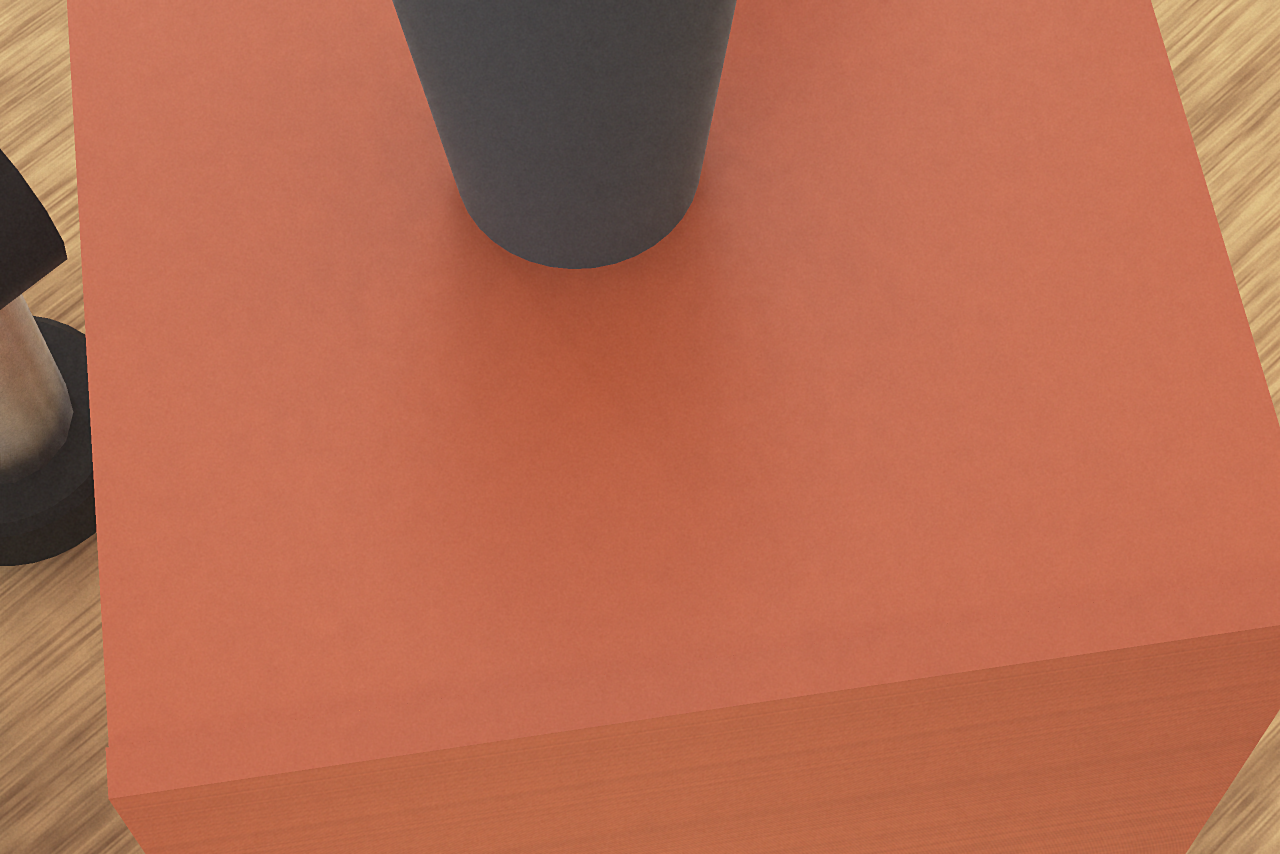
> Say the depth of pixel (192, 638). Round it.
0.46 metres
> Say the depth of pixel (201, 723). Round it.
0.45 metres
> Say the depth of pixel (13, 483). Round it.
0.94 metres
